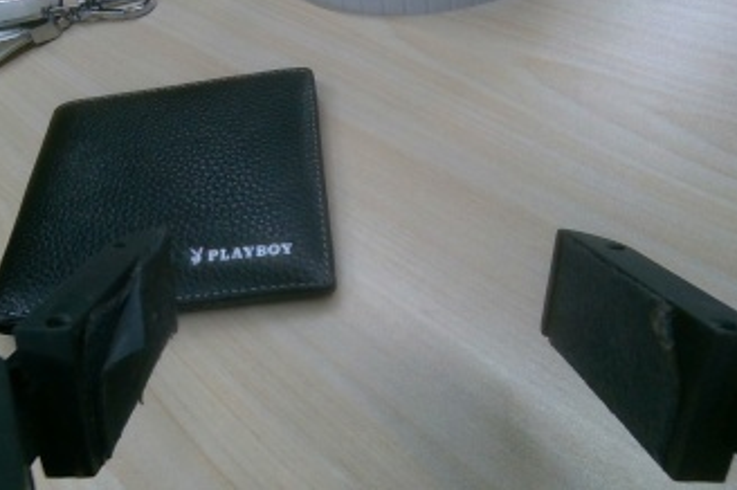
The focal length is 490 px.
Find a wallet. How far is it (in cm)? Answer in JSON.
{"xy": [189, 158], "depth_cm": 17.6}
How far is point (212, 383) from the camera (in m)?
0.146
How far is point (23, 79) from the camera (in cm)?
25.2
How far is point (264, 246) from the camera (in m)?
0.152
